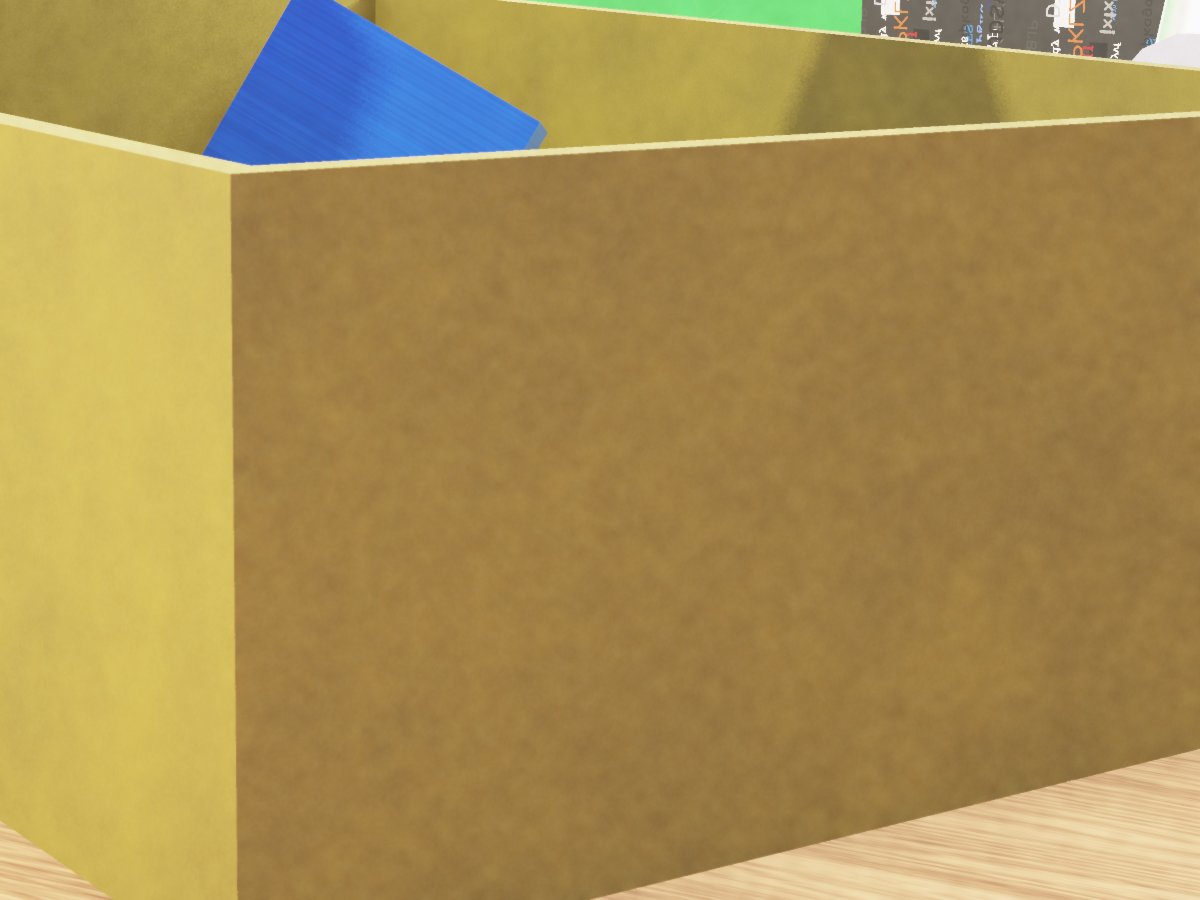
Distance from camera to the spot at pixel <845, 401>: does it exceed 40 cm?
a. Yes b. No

a

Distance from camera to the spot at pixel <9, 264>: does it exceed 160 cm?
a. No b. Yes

a

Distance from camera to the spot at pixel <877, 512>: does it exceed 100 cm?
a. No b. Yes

a

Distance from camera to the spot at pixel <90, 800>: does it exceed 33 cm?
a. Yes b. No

a

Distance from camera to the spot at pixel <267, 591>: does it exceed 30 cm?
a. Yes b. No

a

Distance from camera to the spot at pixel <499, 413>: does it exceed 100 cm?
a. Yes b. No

b

